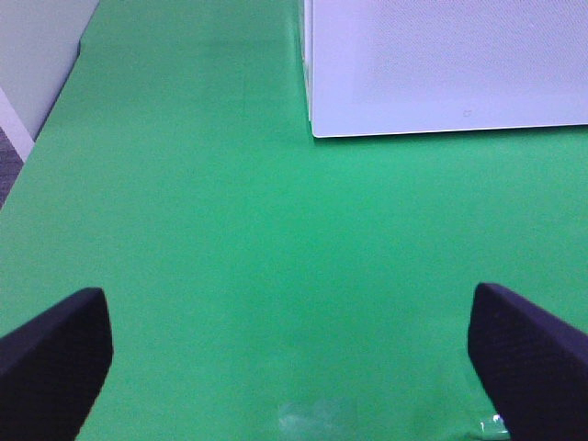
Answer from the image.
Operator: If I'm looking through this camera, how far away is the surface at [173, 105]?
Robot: 24.7 in
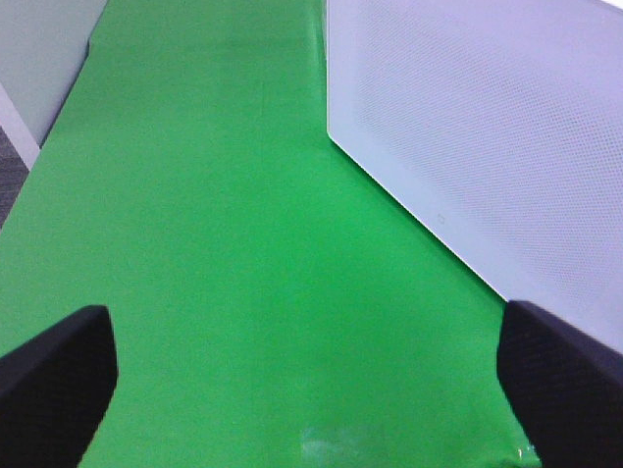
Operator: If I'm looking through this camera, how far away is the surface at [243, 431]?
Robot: 14.0 in
